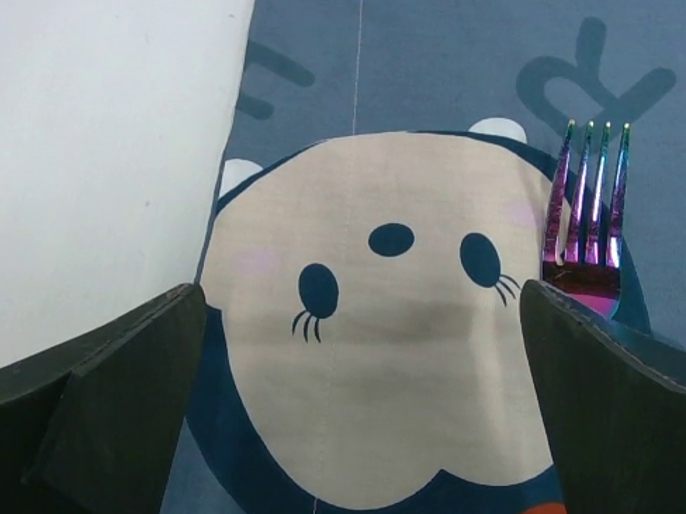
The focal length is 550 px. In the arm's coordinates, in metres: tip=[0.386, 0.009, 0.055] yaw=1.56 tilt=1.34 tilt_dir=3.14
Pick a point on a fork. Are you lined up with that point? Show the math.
Fork: pixel (584, 268)
Spot straight below the gripper: (362, 331)
Error right in the image ≈ 0.074 m
Error up in the image ≈ 0.021 m
Image right, in the arm's axes = (cos(yaw), sin(yaw)) = (cos(1.56), sin(1.56)) = (0.011, 1.000)
Image up, in the arm's axes = (-sin(yaw), cos(yaw)) = (-1.000, 0.011)
Move = error right × image right + error up × image up = 0.074 × (0.011, 1.000) + 0.021 × (-1.000, 0.011) = (-0.020, 0.074) m
New position = tip + move = (0.386, 0.009) + (-0.020, 0.074) = (0.366, 0.083) m
Length of the move = √((-0.020)² + 0.074²) = 0.077 m
Lined up (within 0.02 m)? 0.077 ≥ 0.02, so no
